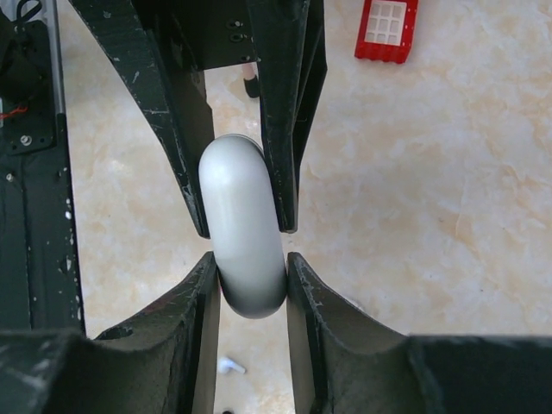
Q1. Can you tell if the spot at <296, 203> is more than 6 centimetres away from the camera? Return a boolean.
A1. true

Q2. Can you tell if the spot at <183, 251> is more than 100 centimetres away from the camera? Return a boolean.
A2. false

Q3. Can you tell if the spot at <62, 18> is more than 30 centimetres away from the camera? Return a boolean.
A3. true

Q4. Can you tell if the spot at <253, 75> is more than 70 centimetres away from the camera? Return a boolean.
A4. false

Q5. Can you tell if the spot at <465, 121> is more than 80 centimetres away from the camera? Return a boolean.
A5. false

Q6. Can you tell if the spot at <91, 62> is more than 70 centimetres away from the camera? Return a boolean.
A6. false

